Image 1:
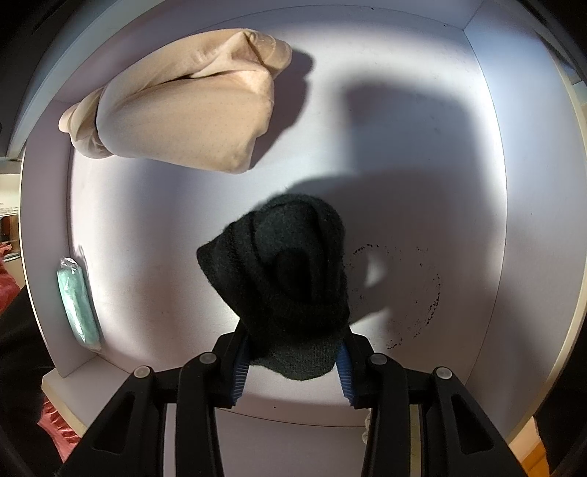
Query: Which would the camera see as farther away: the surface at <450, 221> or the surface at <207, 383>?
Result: surface at <450, 221>
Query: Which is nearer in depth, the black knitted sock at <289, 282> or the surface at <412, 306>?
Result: black knitted sock at <289, 282>
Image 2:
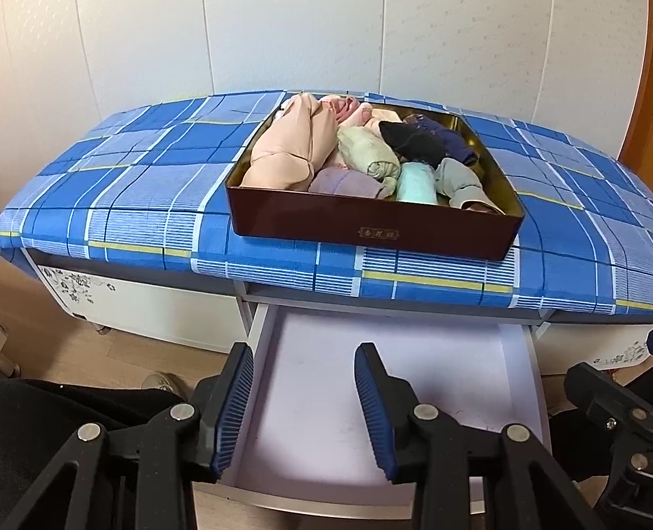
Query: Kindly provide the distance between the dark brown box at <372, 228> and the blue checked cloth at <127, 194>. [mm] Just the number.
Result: 317
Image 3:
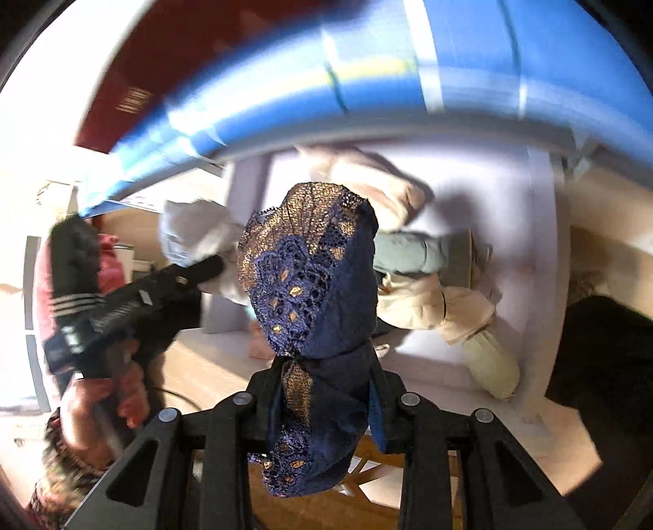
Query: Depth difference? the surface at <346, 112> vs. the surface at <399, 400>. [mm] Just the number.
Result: 30
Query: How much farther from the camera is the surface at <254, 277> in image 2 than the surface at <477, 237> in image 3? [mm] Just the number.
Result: 64
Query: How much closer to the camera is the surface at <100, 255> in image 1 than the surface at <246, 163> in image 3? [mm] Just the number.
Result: 222
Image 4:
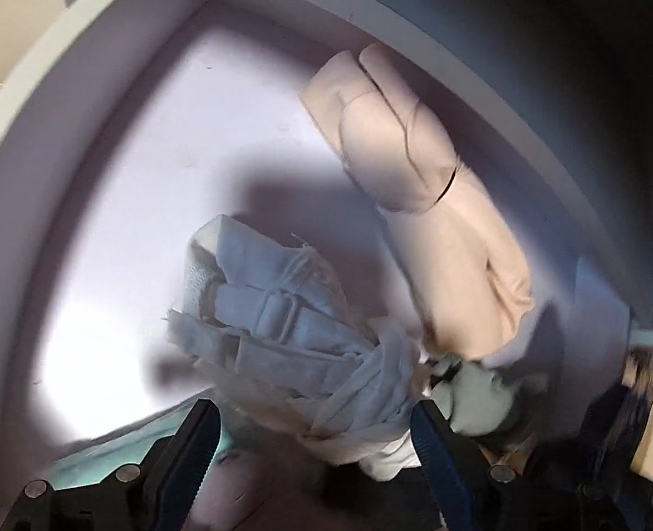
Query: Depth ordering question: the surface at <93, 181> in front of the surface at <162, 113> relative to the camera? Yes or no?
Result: yes
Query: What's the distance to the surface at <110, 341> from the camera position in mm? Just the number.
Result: 153
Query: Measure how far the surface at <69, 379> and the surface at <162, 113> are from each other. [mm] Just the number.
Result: 163
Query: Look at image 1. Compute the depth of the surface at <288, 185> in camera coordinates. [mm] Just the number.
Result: 114
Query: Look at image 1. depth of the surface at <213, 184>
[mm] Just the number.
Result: 119
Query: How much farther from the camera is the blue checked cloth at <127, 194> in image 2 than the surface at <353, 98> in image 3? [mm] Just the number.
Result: 259
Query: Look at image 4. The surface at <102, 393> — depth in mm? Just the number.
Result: 145
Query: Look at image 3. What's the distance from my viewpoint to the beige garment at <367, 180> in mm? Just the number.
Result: 283
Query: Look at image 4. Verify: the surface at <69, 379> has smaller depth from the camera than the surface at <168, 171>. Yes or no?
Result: yes
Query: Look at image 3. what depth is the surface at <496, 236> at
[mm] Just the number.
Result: 253
